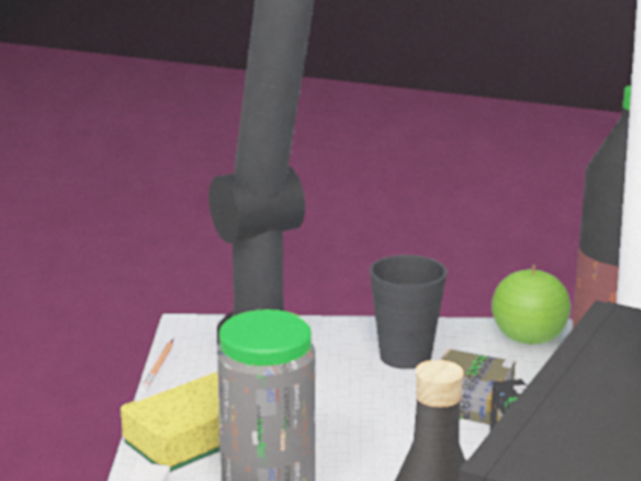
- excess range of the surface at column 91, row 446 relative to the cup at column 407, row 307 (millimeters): 1110
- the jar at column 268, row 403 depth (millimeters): 1017
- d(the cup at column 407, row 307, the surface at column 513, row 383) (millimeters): 169
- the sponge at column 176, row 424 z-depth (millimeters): 1115
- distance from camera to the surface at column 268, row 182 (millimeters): 1213
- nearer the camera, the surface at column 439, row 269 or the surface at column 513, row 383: surface at column 513, row 383
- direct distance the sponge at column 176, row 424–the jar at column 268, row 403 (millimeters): 135
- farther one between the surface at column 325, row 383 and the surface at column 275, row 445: surface at column 325, row 383
